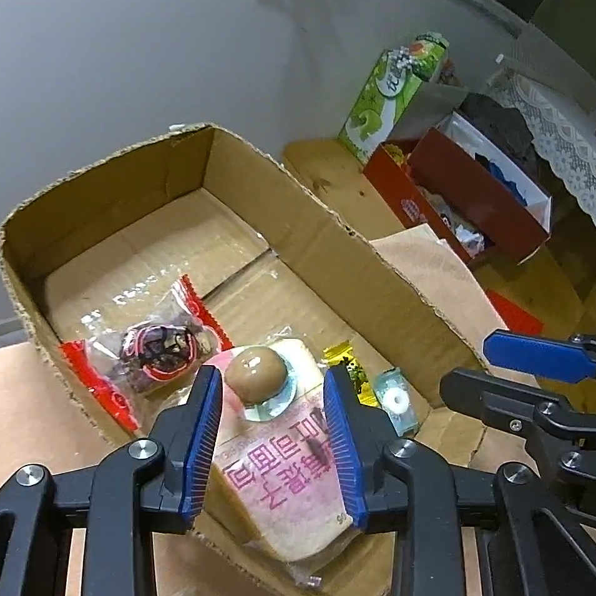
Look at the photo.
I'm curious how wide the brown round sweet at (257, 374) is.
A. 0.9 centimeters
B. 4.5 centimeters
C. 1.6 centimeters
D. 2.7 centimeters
D
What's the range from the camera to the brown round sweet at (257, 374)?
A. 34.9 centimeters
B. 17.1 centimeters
B
